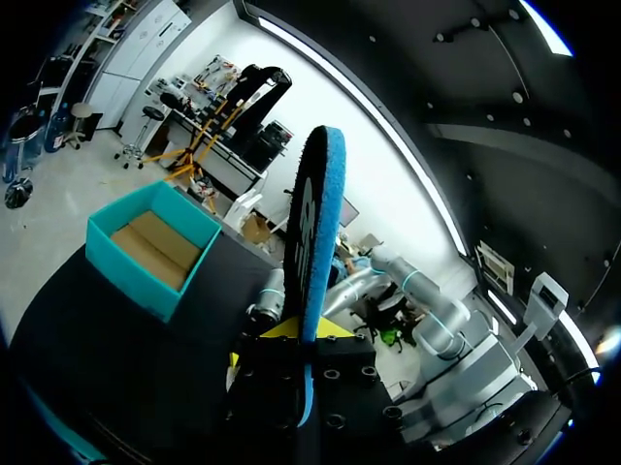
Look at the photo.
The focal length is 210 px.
The depth of the spot at pixel [268, 212] is 3.22 m.
The z-distance from the camera to the spot at pixel [476, 165] is 2.48 m.
The spot at pixel [426, 259] is at a depth of 4.01 m.
Measured from the camera, the closer of the spot at pixel [267, 194] and the spot at pixel [151, 321] is the spot at pixel [151, 321].
The vector from the spot at pixel [151, 321] to the spot at pixel [268, 212] has a length of 2.93 m.
Seen from the camera, the spot at pixel [204, 113] lies at a depth of 2.08 m.
The distance between the lens and the spot at pixel [454, 208] is 3.08 m.
